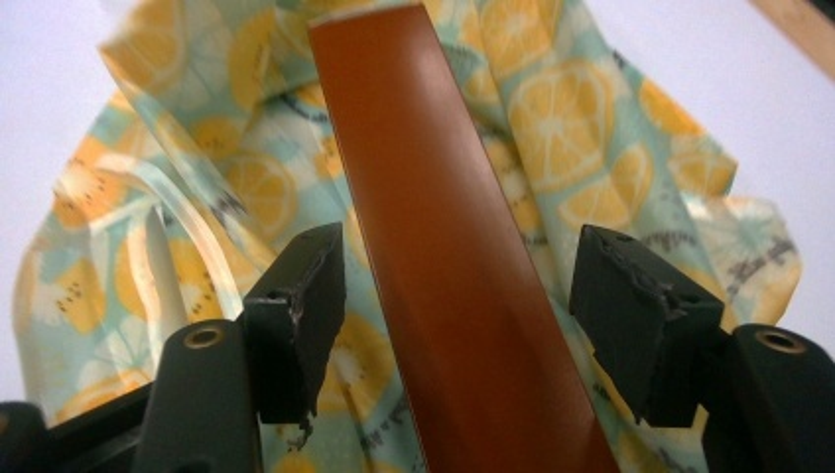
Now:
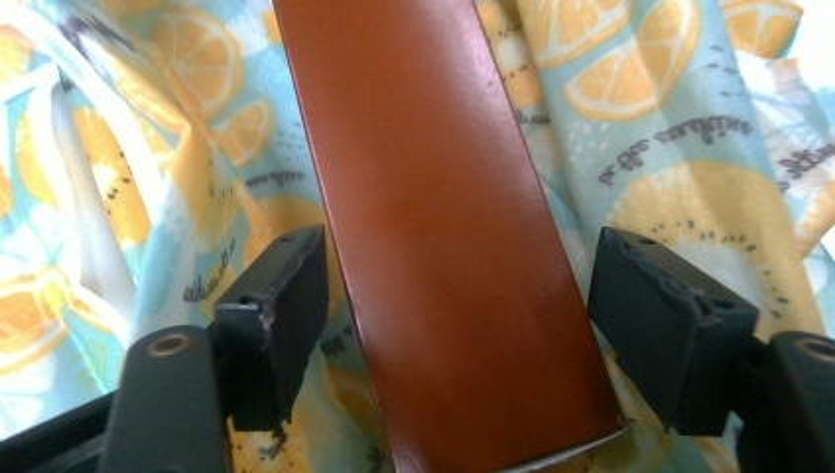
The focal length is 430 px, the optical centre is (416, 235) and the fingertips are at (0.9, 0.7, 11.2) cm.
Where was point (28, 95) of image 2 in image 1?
[126, 224]
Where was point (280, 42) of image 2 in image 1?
[327, 177]
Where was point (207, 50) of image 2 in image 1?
[268, 184]
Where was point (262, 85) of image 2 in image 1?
[312, 214]
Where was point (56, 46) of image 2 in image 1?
[164, 188]
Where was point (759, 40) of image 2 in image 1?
[708, 182]
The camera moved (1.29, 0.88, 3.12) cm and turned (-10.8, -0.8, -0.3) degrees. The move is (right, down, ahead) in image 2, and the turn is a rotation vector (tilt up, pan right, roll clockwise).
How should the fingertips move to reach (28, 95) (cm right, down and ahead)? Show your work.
Same point in image 1: (126, 224)
Lens distortion: small
Corrected for the turn = (126, 224) rotated by (10.8, 0.8, 0.3) degrees = (128, 140)
Parallax in x = 128 - 28 = 100 px
Pixels from centre = 128 - 416 = -288 px
Depth = (focal length * move right - pixels from centre * move ahead) / parallax = (430 * 1.29 - (-288) * 3.12) / 100 = (554.7 - (-898.56)) / 100 = 1453.26 / 100 = 14.5 cm
Right of the camera = (x - centre x) * depth / focal length = (28 - 416) * 14.5 / 430 = -13.1 cm
Down from the camera = (y - centre y) * depth / focal length = (95 - 235) * 14.5 / 430 = -4.7 cm
From the fingertips = (right, down, depth) - fingertips = (-13.1, -4.7, 14.5) - (0.9, 0.7, 11.2) = (-14.0, -5.4, 3.3) cm
Would closing now pinch that exact spot? no
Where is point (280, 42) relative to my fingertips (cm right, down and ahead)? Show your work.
Same point in image 1: (327, 177)
Lens distortion: small
Corrected for the turn = (327, 177) rotated by (10.8, 0.8, 0.3) degrees = (330, 91)
Parallax in x = 330 - 280 = 50 px
Pixels from centre = 330 - 416 = -86 px
Depth = (focal length * move right - pixels from centre * move ahead) / parallax = (430 * 1.29 - (-86) * 3.12) / 50 = (554.7 - (-268.32)) / 50 = 823.02 / 50 = 16.5 cm
Right of the camera = (x - centre x) * depth / focal length = (280 - 416) * 16.5 / 430 = -5.2 cm
Down from the camera = (y - centre y) * depth / focal length = (42 - 235) * 16.5 / 430 = -7.4 cm
From the fingertips = (right, down, depth) - fingertips = (-5.2, -7.4, 16.5) - (0.9, 0.7, 11.2) = (-6.1, -8.1, 5.3) cm
Would closing now pinch that exact spot? no
